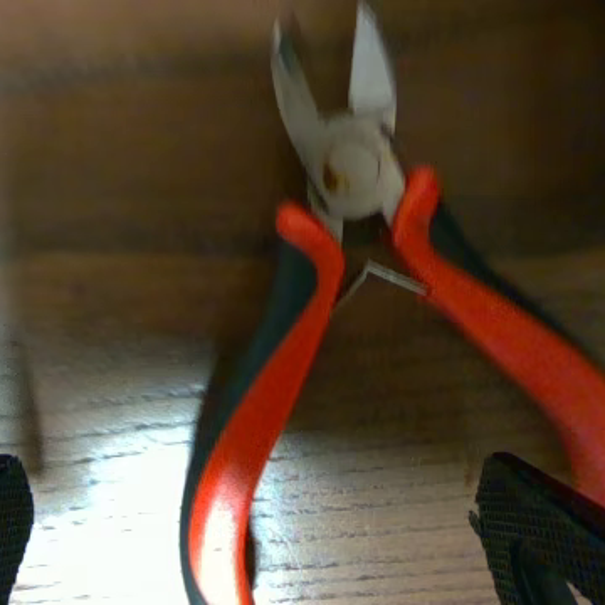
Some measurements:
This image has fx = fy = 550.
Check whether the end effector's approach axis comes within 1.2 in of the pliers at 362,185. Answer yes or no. No
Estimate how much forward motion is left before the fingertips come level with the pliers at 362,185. 16 mm in the pointing direction.
